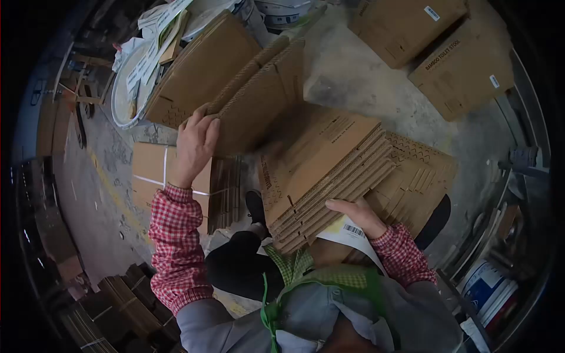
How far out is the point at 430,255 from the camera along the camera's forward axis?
77.4 cm

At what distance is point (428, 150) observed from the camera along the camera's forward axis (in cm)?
38.3

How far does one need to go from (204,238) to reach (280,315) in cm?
83.1

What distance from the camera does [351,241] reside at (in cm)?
31.9

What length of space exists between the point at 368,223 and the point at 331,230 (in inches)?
3.08

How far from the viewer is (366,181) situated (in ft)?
1.09

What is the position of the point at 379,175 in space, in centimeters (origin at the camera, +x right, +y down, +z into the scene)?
(18.4, -1.3, 32.9)

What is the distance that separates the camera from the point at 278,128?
0.74 meters

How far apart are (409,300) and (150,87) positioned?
2.308ft

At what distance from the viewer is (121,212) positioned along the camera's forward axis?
1006 millimetres

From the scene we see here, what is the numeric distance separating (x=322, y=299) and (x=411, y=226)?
29.1cm

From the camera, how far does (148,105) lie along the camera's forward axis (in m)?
0.33

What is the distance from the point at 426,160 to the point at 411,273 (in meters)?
0.28

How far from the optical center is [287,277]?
0.47 metres

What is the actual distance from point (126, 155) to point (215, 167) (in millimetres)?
938

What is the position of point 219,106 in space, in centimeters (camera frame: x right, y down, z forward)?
(-12.1, -13.4, 28.6)

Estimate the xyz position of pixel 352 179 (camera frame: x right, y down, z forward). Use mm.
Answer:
(125, -4, 335)

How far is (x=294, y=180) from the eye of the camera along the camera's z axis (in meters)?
0.41
